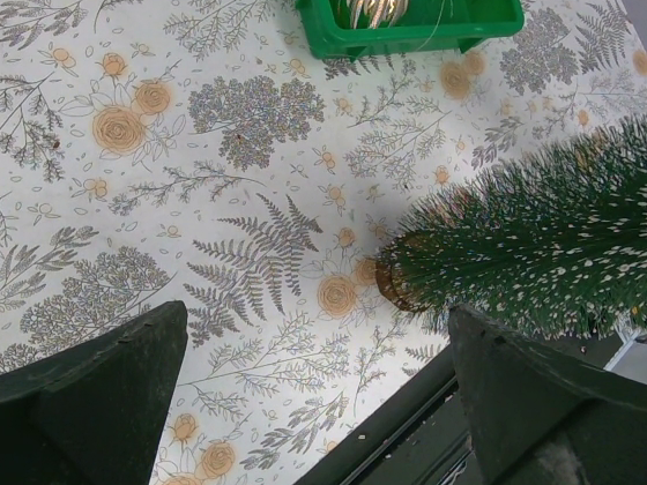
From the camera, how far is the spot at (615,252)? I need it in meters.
0.200

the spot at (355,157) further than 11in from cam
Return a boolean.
True

